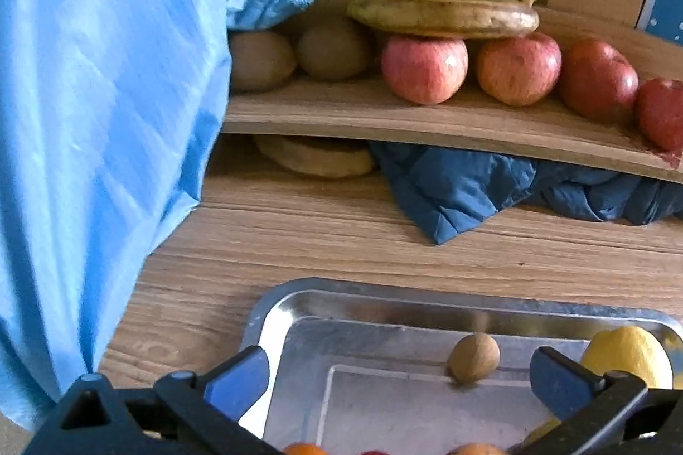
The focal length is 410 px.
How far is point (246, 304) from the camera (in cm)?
25.8
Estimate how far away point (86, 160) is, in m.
0.191
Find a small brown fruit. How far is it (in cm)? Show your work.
Location: (473, 358)
Edges: (452, 376), (494, 340)
Span in pixels = √((494 - 452)² + (376 - 340)²) = 55 px
Actual span ≈ 3.3 cm
Depth = focal length · actual span / span in pixels = 410 · 3.3 / 55 = 24.6 cm
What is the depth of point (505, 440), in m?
0.216
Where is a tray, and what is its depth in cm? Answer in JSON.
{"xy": [307, 304], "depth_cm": 25.0}
